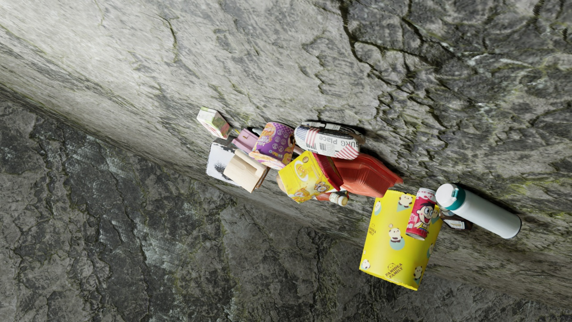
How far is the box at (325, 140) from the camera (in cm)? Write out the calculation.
Edges: (294, 129), (363, 143)
Physical size ~ 15.4 cm
Apparent size = sqrt((363 - 294)**2 + (143 - 129)**2) = 70 px
Focal length ~ 410 px
Depth = focal length * physical size / apparent size = 410 * 15.4 / 70 = 90.2 cm
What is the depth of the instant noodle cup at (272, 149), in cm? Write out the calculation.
Edges: (287, 125), (264, 165)
Physical size ~ 11.7 cm
Apparent size = sqrt((287 - 264)**2 + (165 - 125)**2) = 46 px
Depth = focal length * physical size / apparent size = 410 * 11.7 / 46 = 104.3 cm
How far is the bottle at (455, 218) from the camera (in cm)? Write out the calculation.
Edges: (437, 205), (472, 225)
Physical size ~ 11.4 cm
Apparent size = sqrt((472 - 437)**2 + (225 - 205)**2) = 40 px
Depth = focal length * physical size / apparent size = 410 * 11.4 / 40 = 116.8 cm
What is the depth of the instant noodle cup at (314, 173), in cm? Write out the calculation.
Edges: (282, 190), (334, 163)
Physical size ~ 14.2 cm
Apparent size = sqrt((334 - 282)**2 + (190 - 163)**2) = 59 px
Depth = focal length * physical size / apparent size = 410 * 14.2 / 59 = 98.7 cm
